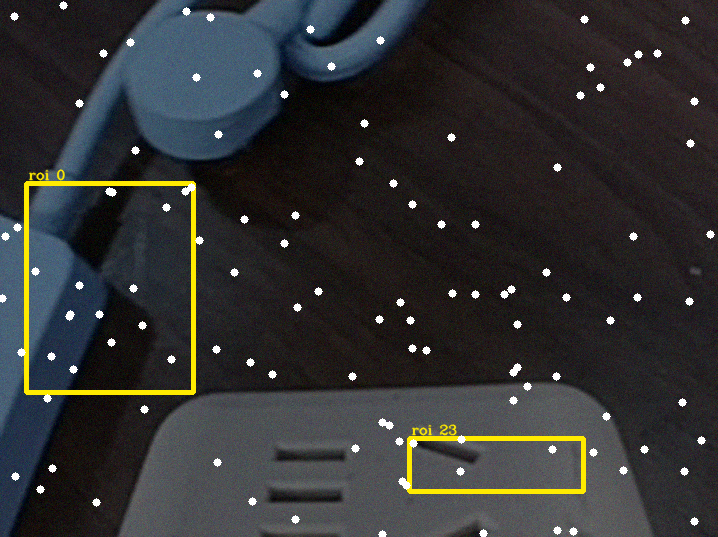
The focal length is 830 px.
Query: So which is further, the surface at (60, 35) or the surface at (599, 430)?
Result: surface at (60, 35)
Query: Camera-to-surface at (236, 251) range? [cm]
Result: 21.0
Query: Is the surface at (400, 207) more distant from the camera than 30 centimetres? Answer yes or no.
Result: no
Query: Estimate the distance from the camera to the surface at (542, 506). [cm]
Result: 7.6
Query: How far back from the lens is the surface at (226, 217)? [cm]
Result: 21.3
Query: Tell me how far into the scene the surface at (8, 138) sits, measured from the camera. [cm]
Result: 23.0
